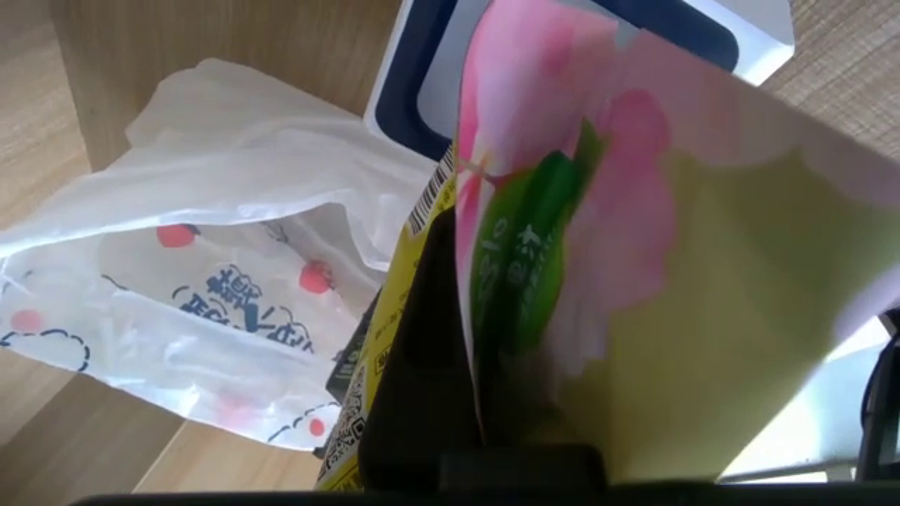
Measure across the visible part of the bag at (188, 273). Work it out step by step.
Physical size ≈ 19.7 cm
Edges: (141, 397), (264, 76)
Apparent size = √((264 - 141)² + (397 - 76)²) = 344 px
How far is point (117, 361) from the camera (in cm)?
25.3
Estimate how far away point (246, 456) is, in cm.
62.3
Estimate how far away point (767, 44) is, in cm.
12.4
